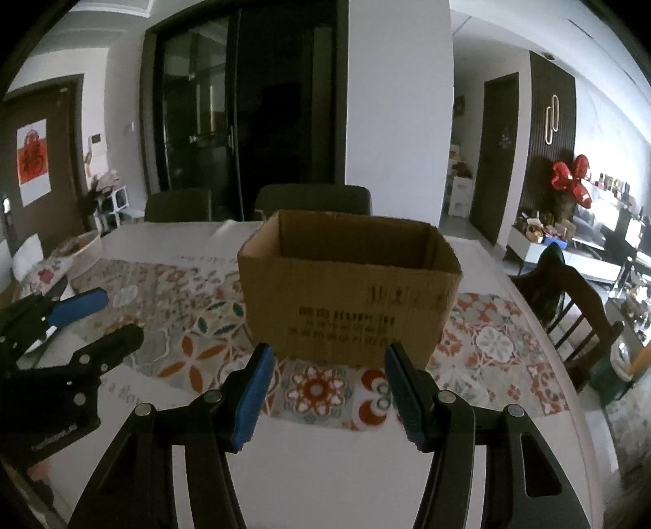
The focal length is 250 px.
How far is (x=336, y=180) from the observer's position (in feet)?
4.538

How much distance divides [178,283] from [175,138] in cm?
165.9

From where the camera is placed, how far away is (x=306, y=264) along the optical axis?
0.237m

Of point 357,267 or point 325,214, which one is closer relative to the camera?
point 357,267

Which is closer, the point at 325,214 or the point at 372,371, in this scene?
the point at 372,371

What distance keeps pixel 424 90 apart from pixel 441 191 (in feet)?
2.028

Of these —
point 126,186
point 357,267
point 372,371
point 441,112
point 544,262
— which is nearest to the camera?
point 357,267

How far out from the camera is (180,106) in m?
1.267

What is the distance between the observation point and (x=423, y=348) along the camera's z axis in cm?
27.5

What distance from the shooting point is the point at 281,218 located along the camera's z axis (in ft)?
1.200

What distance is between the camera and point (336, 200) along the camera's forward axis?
744 mm

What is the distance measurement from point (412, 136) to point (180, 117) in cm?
161.7

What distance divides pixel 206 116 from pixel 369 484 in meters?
1.969

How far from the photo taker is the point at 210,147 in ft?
4.741

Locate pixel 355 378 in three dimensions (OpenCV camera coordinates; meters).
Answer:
(0.032, 0.124, 0.298)

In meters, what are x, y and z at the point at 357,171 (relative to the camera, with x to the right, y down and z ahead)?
(0.156, -0.621, 1.334)

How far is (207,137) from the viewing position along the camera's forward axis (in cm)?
140.3

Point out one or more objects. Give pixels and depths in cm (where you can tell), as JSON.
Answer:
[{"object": "basket", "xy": [77, 248]}, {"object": "wooden chair", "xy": [582, 291]}, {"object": "floral tablecloth", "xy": [183, 309], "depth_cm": 39.8}]
